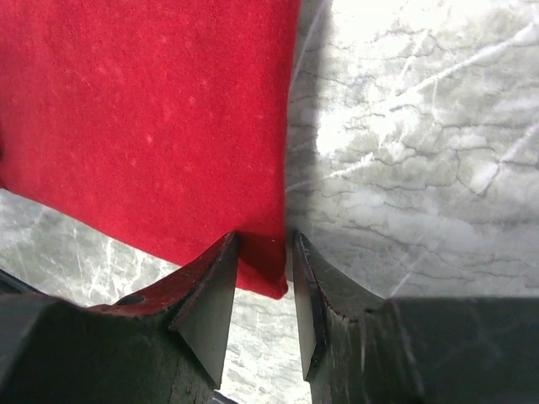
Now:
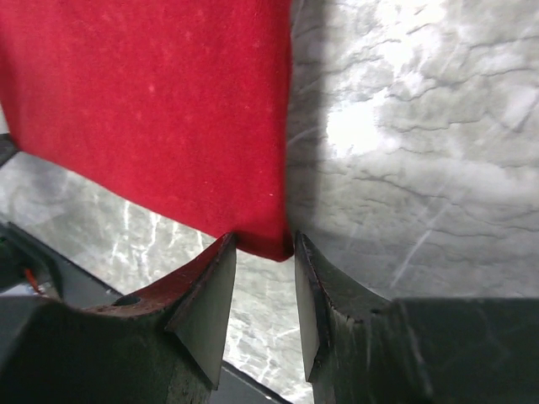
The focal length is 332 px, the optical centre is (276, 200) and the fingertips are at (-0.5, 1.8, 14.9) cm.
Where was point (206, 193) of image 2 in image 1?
[206, 235]
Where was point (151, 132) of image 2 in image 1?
[147, 179]
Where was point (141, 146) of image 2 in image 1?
[136, 190]
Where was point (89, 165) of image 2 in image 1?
[74, 204]
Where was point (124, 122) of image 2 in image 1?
[117, 167]
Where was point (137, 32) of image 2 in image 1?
[136, 87]
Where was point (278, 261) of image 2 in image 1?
[270, 297]
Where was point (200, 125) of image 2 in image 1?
[200, 176]
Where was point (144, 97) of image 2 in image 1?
[141, 146]
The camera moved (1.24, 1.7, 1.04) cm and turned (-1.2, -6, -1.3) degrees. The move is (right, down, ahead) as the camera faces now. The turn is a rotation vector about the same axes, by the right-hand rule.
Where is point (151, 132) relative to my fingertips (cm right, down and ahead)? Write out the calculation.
Same point in image 1: (147, 179)
Lens distortion: small
Corrected for the turn = (147, 179) rotated by (1.2, 6, 1.3) degrees = (186, 170)
Parallax in y = 170 - 132 = 38 px
Pixels from centre = 170 - 200 = -30 px
Depth = (focal length * move down - pixels from centre * move ahead) / parallax = (332 * 1.7 - (-30) * 1.04) / 38 = (564.4 - (-31.2)) / 38 = 595.6 / 38 = 15.7 cm
Right of the camera = (x - centre x) * depth / focal length = (151 - 276) * 15.7 / 332 = -5.9 cm
Down from the camera = (y - centre y) * depth / focal length = (132 - 200) * 15.7 / 332 = -3.2 cm
From the fingertips = (right, down, depth) - fingertips = (-5.9, -3.2, 15.7) - (-0.5, 1.8, 14.9) = (-5.4, -5.0, 0.8) cm
Between the fingers? no
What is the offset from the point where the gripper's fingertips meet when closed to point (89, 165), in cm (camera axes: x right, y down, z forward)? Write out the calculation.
Same point in image 1: (74, 204)
Lens distortion: small
Corrected for the turn = (74, 204) rotated by (1.2, 6, 1.3) degrees = (119, 193)
Parallax in x = 119 - 89 = 30 px
Pixels from centre = 119 - 276 = -157 px
Depth = (focal length * move right - pixels from centre * move ahead) / parallax = (332 * 1.24 - (-157) * 1.04) / 30 = (411.68 - (-163.28)) / 30 = 574.96 / 30 = 19.2 cm
Right of the camera = (x - centre x) * depth / focal length = (89 - 276) * 19.2 / 332 = -10.8 cm
Down from the camera = (y - centre y) * depth / focal length = (165 - 200) * 19.2 / 332 = -2.0 cm
From the fingertips = (right, down, depth) - fingertips = (-10.8, -2.0, 19.2) - (-0.5, 1.8, 14.9) = (-10.3, -3.8, 4.3) cm
Between the fingers? no
